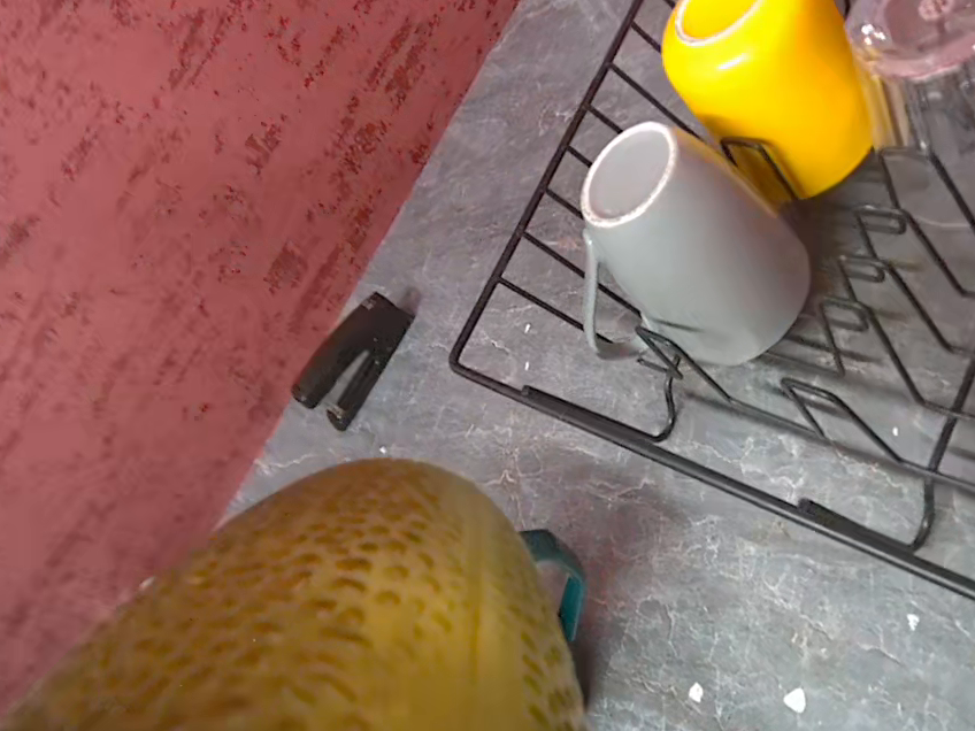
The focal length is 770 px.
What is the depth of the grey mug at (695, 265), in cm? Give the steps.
Actual size ≈ 9.9 cm
Edge pixels: (695, 137), (695, 359)
Size in pixels = 359 - 137 = 222 px
Depth = focal length * actual size / size in pixels = 770 * 9.9 / 222 = 34.3 cm
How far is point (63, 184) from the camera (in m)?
0.594
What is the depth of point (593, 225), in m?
0.343
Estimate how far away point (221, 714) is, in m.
0.068
